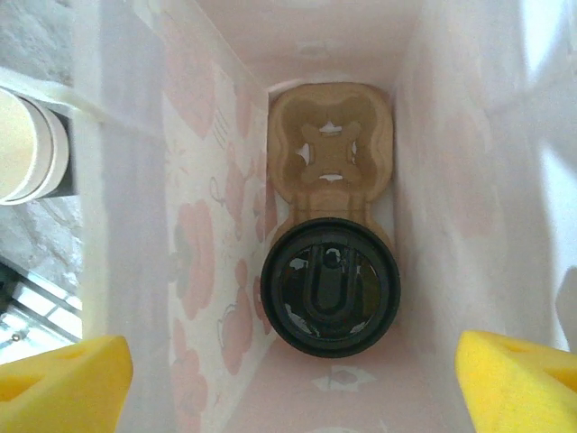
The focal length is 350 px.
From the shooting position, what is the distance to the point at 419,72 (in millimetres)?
205

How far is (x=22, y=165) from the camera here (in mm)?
254

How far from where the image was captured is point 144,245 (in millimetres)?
126

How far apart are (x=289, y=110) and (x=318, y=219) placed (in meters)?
0.130

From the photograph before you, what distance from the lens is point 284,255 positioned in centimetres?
22.3

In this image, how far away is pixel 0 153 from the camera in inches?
10.07

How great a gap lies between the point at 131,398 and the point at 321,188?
23.5 cm

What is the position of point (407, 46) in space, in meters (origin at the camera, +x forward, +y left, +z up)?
(0.215, -0.073, 0.105)

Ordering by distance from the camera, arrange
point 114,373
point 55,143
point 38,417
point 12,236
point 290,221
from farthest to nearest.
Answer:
point 12,236 → point 290,221 → point 55,143 → point 114,373 → point 38,417

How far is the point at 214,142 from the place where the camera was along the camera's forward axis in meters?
0.194

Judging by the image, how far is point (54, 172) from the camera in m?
0.272

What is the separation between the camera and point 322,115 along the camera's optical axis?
319 millimetres

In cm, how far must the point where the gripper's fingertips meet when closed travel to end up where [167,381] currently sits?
7.5

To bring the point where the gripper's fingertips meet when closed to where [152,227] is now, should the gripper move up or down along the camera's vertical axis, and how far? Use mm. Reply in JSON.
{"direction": "up", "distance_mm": 31}

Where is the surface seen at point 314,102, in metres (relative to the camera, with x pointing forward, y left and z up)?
(0.304, -0.021, 0.099)

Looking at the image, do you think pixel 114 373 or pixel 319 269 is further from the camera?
pixel 319 269

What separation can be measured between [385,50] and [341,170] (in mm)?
130

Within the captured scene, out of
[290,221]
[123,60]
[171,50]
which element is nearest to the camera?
[123,60]

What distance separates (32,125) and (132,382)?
0.219m

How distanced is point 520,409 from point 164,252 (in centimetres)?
12.1

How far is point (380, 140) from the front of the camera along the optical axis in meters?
0.290

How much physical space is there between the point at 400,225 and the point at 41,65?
42.0 cm

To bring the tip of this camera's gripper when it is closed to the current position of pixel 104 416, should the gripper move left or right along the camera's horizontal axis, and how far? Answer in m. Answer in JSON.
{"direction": "left", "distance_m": 0.045}

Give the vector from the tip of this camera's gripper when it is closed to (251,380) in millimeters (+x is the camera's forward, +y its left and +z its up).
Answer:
(142, 27, -74)

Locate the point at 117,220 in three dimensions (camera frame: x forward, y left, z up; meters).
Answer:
(0.111, 0.054, -0.001)

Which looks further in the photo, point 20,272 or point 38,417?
point 20,272

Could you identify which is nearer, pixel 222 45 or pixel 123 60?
pixel 123 60
